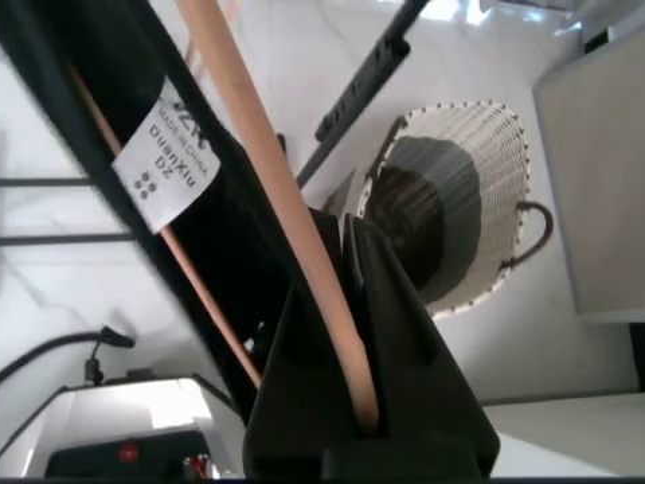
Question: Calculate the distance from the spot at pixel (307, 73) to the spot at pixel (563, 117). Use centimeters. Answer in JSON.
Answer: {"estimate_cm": 83.1}

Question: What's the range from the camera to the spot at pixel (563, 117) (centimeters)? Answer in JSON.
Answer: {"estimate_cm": 141.2}

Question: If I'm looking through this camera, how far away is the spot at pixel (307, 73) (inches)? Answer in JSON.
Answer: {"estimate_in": 50.0}

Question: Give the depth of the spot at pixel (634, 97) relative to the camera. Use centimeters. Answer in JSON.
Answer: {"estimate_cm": 121.9}

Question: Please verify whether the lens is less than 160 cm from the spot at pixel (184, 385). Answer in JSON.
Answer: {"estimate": true}

